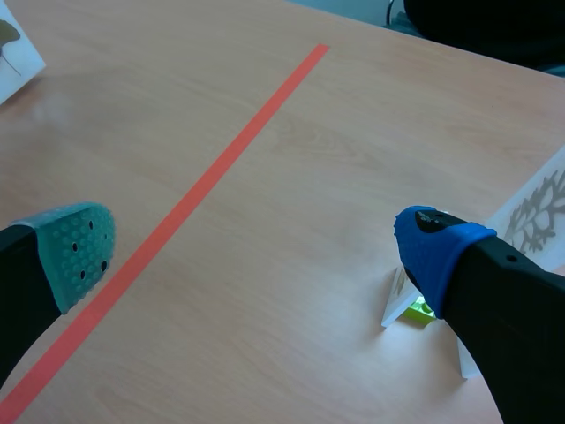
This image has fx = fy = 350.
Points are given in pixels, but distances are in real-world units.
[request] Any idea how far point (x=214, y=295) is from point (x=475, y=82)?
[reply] 46.9 centimetres
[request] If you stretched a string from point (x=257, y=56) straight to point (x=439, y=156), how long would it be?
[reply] 30.3 centimetres
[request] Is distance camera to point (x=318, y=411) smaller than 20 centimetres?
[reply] no
